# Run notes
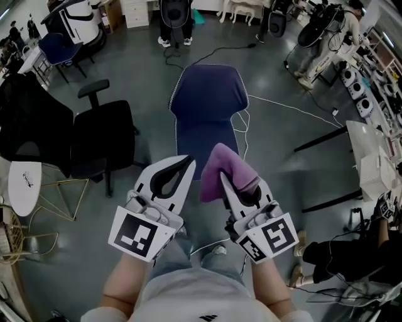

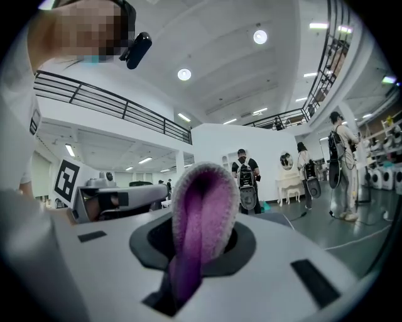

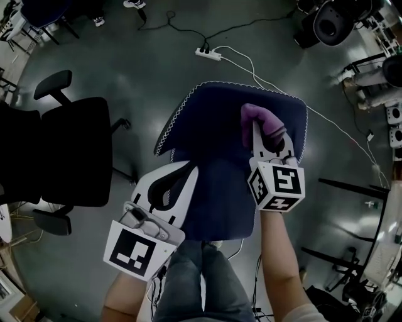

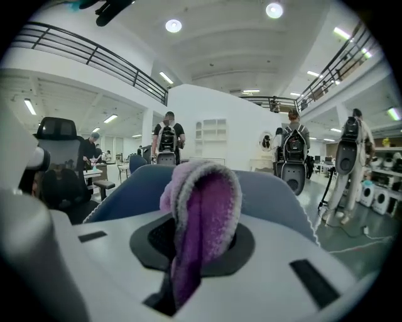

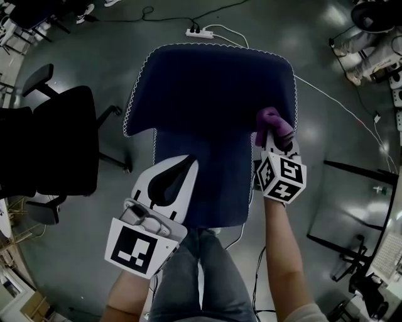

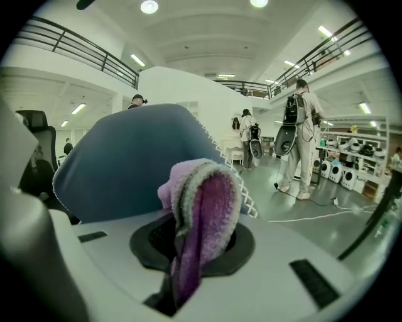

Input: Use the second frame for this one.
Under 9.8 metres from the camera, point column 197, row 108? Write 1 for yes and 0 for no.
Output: 1
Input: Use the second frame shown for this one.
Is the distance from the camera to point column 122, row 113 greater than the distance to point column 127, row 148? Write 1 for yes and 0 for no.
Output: 0
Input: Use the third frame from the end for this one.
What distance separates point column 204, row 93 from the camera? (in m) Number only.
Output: 2.69
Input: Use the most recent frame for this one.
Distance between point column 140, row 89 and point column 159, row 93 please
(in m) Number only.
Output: 0.82
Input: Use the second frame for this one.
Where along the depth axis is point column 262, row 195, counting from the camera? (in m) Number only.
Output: 2.43
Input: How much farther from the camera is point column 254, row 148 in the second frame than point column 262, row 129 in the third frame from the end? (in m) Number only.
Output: 0.49
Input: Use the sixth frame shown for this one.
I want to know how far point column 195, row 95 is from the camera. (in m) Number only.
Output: 2.43
